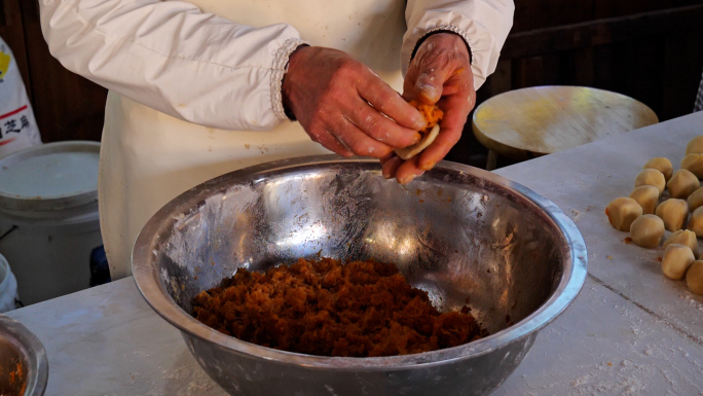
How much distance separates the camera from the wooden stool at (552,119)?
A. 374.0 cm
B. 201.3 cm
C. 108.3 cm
B
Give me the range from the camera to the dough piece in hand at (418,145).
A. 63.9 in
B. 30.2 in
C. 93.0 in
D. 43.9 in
D
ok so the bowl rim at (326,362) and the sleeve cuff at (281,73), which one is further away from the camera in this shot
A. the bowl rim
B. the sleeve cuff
B
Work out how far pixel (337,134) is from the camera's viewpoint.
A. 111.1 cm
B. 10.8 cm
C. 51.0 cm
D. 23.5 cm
A
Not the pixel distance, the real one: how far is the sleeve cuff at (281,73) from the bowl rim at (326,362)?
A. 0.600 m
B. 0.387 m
B
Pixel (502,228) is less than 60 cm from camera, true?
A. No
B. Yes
A
